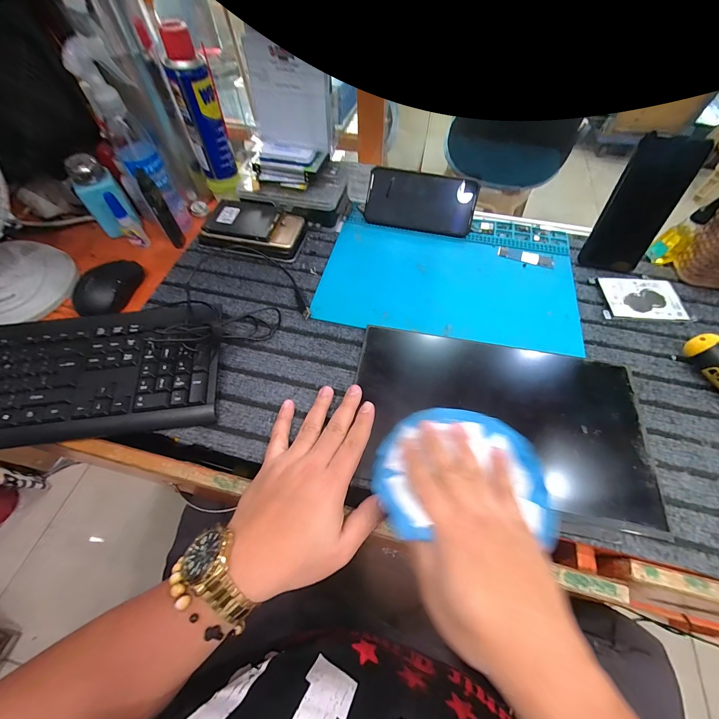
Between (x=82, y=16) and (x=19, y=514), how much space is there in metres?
1.41

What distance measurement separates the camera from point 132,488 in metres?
1.05

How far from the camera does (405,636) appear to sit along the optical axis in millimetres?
449

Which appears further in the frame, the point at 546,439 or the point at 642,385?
the point at 642,385

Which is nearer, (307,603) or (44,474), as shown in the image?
(307,603)

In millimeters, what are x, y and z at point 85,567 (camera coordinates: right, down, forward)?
(-853, 648, 1005)

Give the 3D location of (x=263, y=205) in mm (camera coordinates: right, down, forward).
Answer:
(-141, -227, 477)

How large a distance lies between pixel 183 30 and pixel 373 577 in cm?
74.0

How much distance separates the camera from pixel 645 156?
38.6 centimetres

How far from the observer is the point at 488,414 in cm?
34.6

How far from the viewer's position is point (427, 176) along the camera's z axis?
47.3 centimetres

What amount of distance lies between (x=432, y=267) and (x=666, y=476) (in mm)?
349

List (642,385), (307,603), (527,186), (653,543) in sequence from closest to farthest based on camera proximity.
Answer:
(653,543) → (642,385) → (307,603) → (527,186)

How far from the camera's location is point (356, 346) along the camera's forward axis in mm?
400

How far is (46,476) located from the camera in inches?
44.24

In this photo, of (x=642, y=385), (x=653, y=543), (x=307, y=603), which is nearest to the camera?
(x=653, y=543)

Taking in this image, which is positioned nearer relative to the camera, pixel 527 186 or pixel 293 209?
pixel 293 209

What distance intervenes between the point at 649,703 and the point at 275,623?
0.46 meters

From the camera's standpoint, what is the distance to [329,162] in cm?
46.9

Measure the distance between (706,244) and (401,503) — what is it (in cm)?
51.4

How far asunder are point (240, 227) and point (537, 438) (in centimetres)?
46.3

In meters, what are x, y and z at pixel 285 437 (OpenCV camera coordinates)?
(-0.075, 0.079, 0.330)

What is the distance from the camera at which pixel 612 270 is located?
465 millimetres
